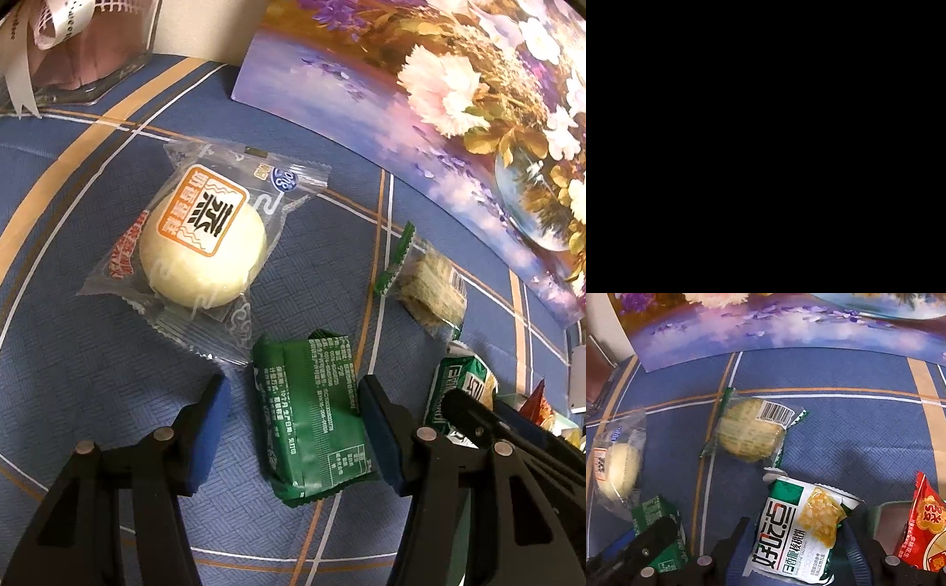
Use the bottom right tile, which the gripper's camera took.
> how far is it the blue cloth at x=859, y=439 to pixel x=816, y=499
Use a full sentence.
distance from the blue cloth at x=859, y=439 to pixel x=816, y=499 is roughly 6.9 centimeters
> Work out which of the blue cloth at x=859, y=439 and pixel x=769, y=521 is closer to the camera. Use a full sentence.
The blue cloth at x=859, y=439 and pixel x=769, y=521 differ in depth, and the closer of them is pixel x=769, y=521.
> Guess how far pixel x=795, y=518 is from the lens. Use a full sentence.
The depth of pixel x=795, y=518 is 10.9 centimeters.
> Find the distance between pixel x=812, y=307 and the camera. Use a full sentence.
Along the camera's viewing axis, pixel x=812, y=307 is 16.7 centimeters out.
> Not the pixel distance, the real one: how far is pixel x=776, y=444 from pixel x=791, y=511? Use a full sentence.
In the real scene, pixel x=776, y=444 and pixel x=791, y=511 are separated by 5.1 centimeters, point to point.
> If you stretched a string from pixel x=795, y=518 straight to pixel x=769, y=521, how long would it be? Use a full sentence.
The direct distance between pixel x=795, y=518 and pixel x=769, y=521 works out to 1.6 centimeters.
